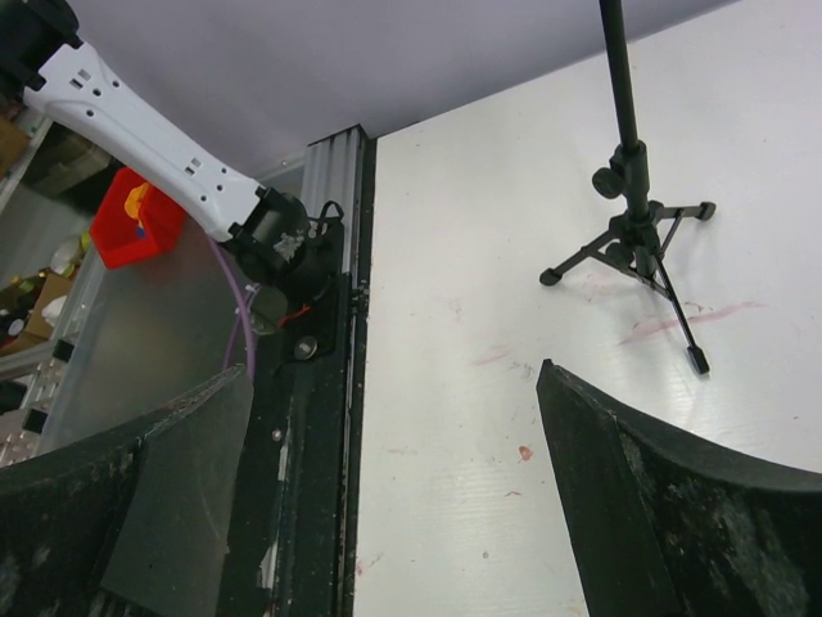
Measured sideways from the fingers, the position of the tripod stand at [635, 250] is 177 mm to the right.
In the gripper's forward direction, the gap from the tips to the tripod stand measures 201 mm.
